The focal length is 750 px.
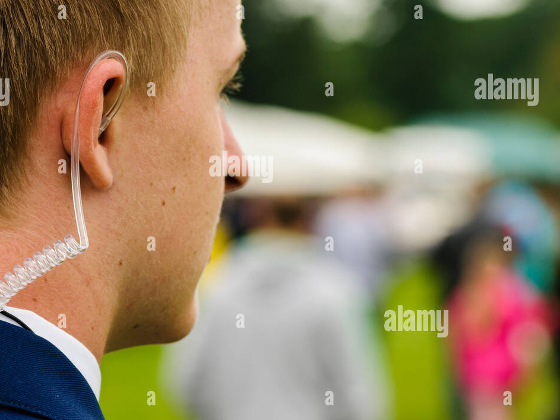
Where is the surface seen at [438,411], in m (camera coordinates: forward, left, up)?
(8.43, -1.74, -2.21)

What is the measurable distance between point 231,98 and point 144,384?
15641 mm

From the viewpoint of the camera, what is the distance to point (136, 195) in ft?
4.69

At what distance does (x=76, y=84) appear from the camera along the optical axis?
51.9 inches

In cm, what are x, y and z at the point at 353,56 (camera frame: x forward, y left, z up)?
(5520, -533, 1122)

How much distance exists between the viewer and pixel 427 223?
2470 cm

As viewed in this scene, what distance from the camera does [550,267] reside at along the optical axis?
9.68 meters

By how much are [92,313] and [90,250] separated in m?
0.12

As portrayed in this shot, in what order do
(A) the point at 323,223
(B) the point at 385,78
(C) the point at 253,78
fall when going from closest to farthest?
(A) the point at 323,223
(C) the point at 253,78
(B) the point at 385,78

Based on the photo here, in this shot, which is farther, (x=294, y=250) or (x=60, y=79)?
(x=294, y=250)

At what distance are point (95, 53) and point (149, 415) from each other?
22.9ft

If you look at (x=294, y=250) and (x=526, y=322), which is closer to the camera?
(x=294, y=250)

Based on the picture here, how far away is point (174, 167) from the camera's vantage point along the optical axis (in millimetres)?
1486

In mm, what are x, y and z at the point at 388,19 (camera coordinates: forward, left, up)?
(57509, -8213, 14472)

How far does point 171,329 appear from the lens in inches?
65.5

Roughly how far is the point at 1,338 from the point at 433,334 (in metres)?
11.3

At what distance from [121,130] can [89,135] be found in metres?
0.10

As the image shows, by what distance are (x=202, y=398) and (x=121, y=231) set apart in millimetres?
3426

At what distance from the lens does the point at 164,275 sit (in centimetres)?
154

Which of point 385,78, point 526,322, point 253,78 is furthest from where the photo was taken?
point 385,78

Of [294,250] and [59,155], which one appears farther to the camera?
[294,250]

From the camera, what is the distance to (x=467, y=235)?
26.8 ft

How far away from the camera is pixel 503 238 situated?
7.57 m
